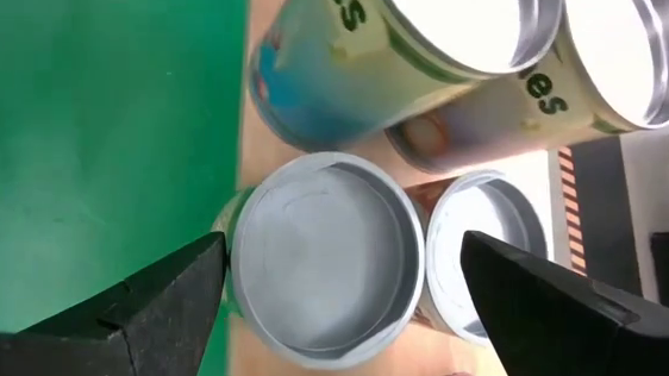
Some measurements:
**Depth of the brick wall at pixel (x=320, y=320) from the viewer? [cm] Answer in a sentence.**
I can't answer that: there isn't a brick wall in the photo.

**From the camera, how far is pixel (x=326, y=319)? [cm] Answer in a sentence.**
The depth at pixel (x=326, y=319) is 10.6 centimeters.

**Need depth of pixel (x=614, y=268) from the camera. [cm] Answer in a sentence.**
Seen from the camera, pixel (x=614, y=268) lies at a depth of 195.8 centimeters.

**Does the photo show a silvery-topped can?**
Yes.

